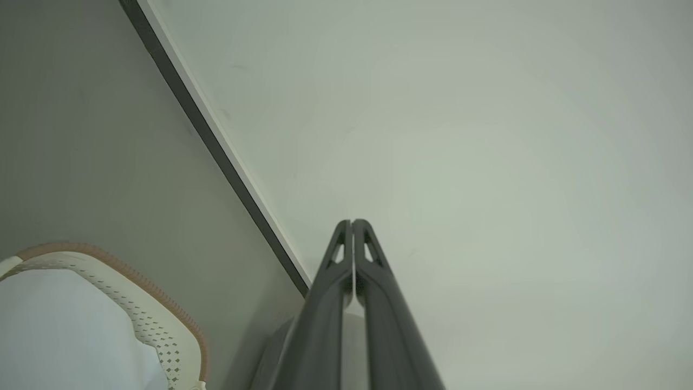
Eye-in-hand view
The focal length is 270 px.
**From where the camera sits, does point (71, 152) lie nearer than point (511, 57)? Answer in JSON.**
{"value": true}

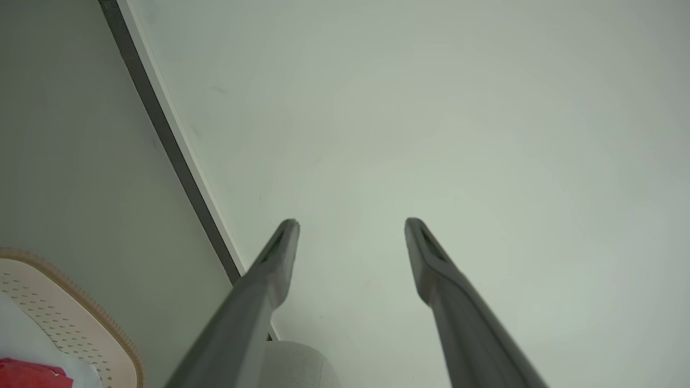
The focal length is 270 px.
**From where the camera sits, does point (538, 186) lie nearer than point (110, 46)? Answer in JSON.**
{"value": false}

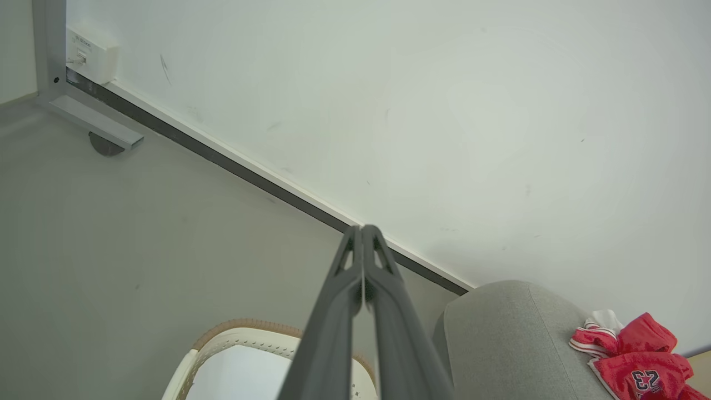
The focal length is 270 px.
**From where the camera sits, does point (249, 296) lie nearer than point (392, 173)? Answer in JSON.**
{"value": true}

